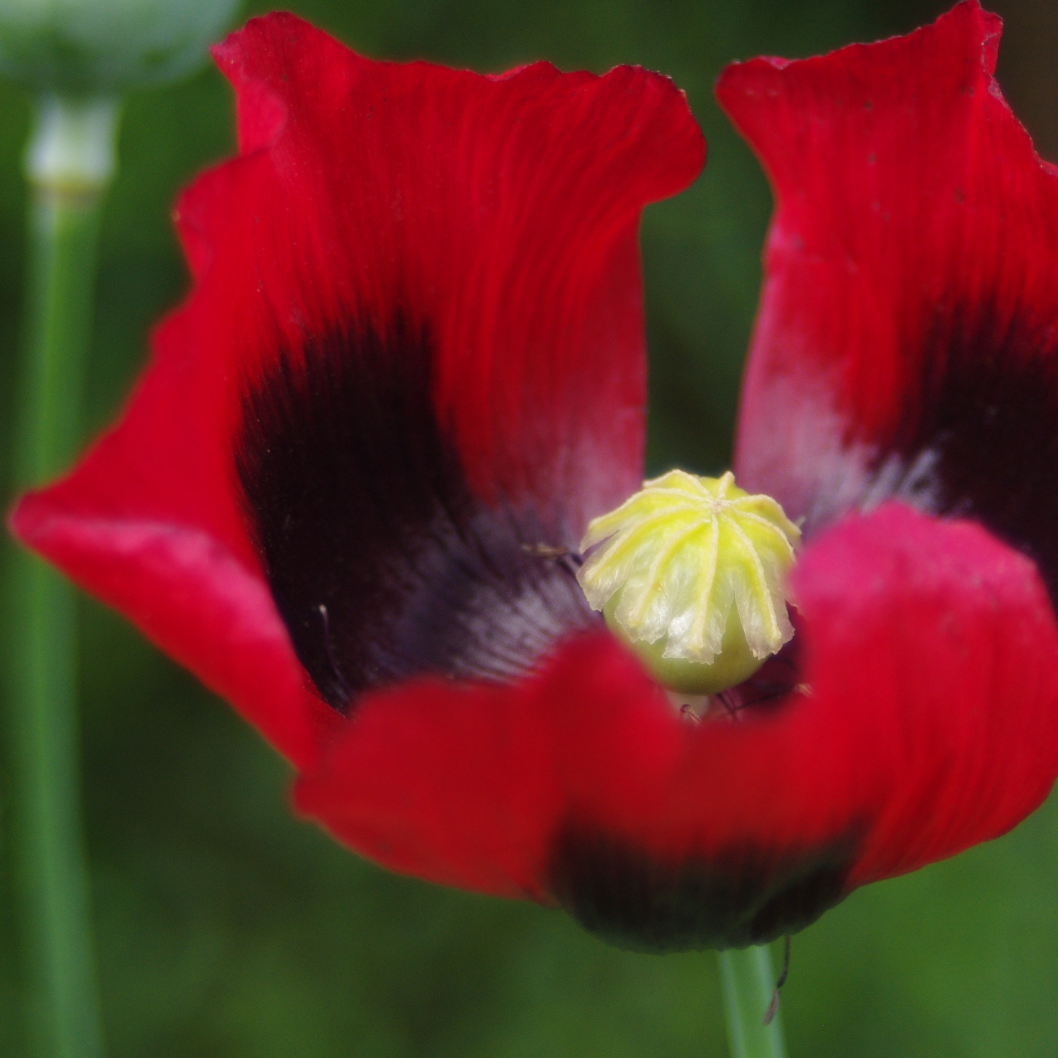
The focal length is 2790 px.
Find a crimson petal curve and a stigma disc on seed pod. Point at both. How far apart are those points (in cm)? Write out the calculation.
Crimson petal curve: pixel (1021, 356), depth ≈ 21.4 cm
Stigma disc on seed pod: pixel (694, 579), depth ≈ 21.6 cm
Gap across the image ≈ 3.0 cm
Depth gap = 21.6 - 21.4 = 0.2 cm
Total distance = √(gap across the image² + depth gap²) = √(3.0² + 0.2²) = 3.0 cm
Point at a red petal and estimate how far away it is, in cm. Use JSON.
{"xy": [728, 787], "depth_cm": 16.4}
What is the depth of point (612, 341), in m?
0.230
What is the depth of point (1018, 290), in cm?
21.1
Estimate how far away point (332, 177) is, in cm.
20.1
